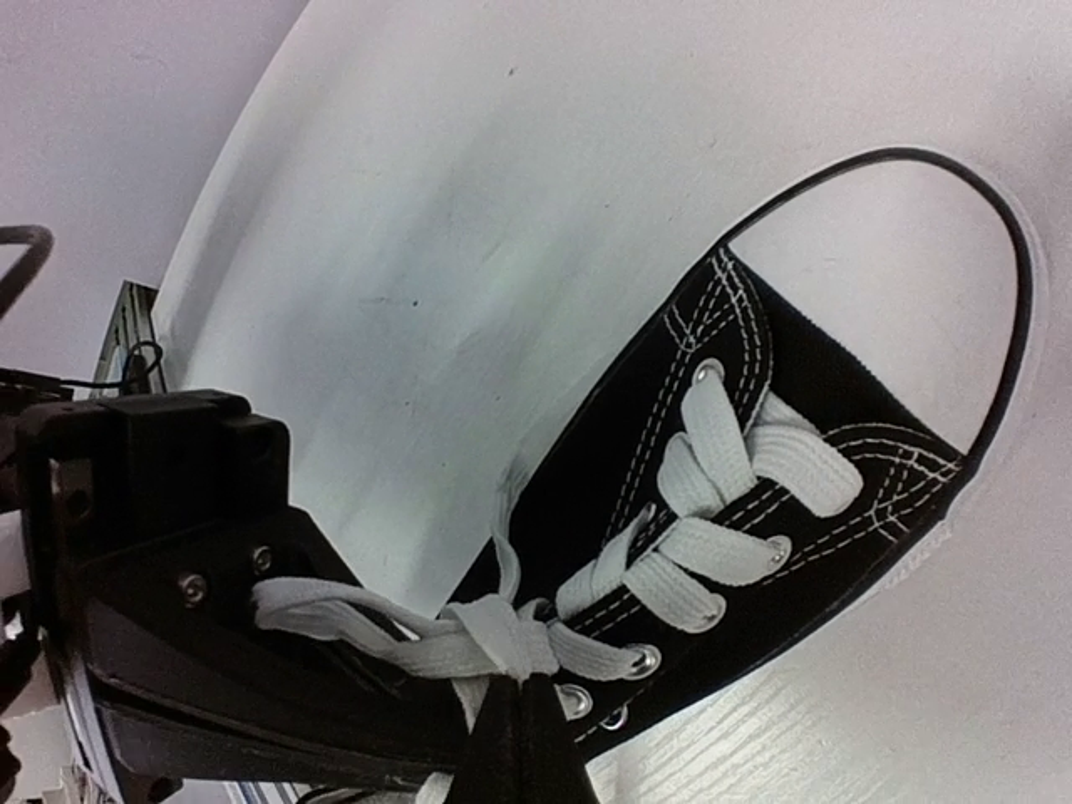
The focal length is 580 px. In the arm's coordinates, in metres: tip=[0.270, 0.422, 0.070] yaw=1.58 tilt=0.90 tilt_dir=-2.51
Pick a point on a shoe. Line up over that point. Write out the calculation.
Shoe: pixel (776, 444)
Going straight down, the gripper lands at: (592, 669)
Error right in the picture ~ 0.038 m
Error up in the picture ~ 0.043 m
Picture right, in the arm's axes = (cos(yaw), sin(yaw)) = (cos(1.58), sin(1.58)) = (-0.009, 1.000)
Picture up, in the arm's axes = (-sin(yaw), cos(yaw)) = (-1.000, -0.009)
Move = error right * picture right + error up * picture up = 0.038 * (-0.009, 1.000) + 0.043 * (-1.000, -0.009) = (-0.043, 0.038) m
New position = tip + move = (0.270, 0.422) + (-0.043, 0.038) = (0.227, 0.460) m
Distance to move = sqrt((-0.043)**2 + 0.038**2) = 0.057 m
Lined up already (within 0.02 m)? 0.057 >= 0.02, so no
